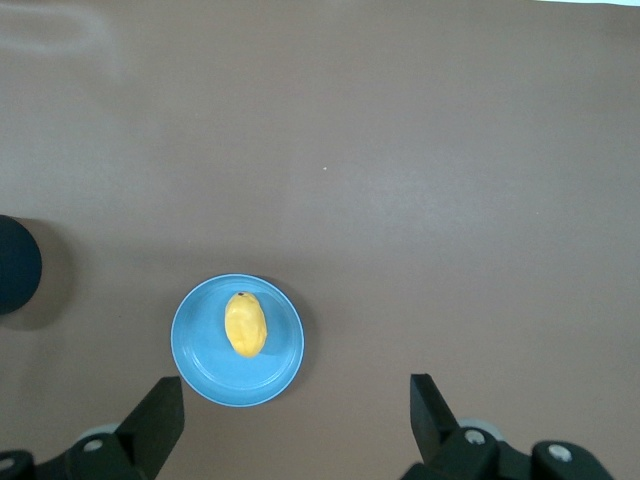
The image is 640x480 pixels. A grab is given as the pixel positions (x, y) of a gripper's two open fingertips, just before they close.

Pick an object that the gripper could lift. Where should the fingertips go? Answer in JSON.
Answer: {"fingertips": [[223, 324], [272, 321]]}

